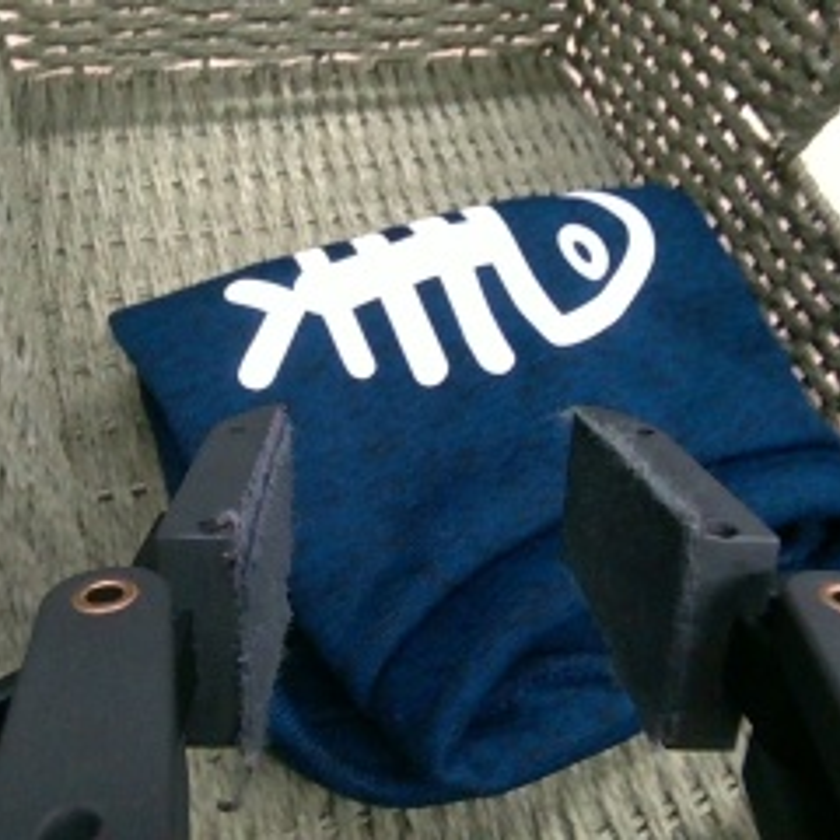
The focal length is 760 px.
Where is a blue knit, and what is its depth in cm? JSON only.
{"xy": [526, 306], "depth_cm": 23.2}
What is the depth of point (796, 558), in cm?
21.9
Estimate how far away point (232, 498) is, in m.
0.081
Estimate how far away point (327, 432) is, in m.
0.204
